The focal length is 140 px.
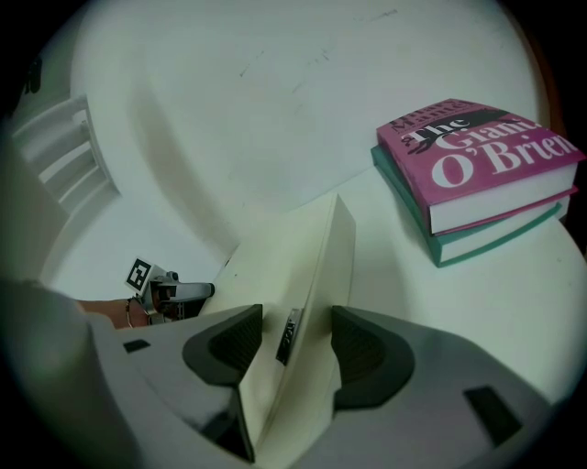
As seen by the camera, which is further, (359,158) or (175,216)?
(175,216)

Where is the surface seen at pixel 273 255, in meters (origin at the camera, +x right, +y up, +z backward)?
(-0.021, -0.020, -0.134)

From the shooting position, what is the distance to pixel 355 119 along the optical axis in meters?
0.195

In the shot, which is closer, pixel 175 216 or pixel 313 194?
pixel 313 194

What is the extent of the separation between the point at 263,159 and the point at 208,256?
69.9 cm

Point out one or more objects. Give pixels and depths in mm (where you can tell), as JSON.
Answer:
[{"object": "teal book", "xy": [494, 228]}, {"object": "folder", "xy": [316, 261], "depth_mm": 102}]

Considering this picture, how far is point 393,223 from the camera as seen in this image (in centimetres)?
15.9

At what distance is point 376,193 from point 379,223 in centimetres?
6.4

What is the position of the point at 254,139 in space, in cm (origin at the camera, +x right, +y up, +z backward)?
(-8.9, 20.9, -26.1)

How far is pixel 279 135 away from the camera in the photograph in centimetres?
24.6

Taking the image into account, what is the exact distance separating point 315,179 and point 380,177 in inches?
5.37

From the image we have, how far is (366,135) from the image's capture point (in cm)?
20.8

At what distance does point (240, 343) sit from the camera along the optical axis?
0.067 m

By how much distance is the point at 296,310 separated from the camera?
86 mm

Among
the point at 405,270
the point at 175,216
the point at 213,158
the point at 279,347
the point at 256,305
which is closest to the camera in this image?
the point at 279,347

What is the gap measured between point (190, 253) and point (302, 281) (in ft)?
3.020

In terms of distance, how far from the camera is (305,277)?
3.93 inches

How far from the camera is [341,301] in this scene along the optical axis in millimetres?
110
